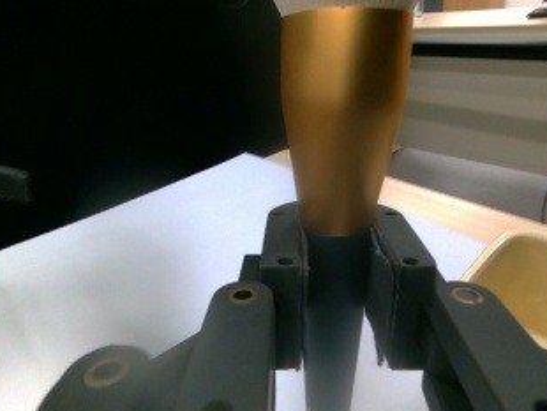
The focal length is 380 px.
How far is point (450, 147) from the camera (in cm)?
153.3
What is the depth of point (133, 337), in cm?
32.8
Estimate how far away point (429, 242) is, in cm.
39.4
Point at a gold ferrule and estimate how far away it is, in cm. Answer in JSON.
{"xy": [346, 43], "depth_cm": 6.6}
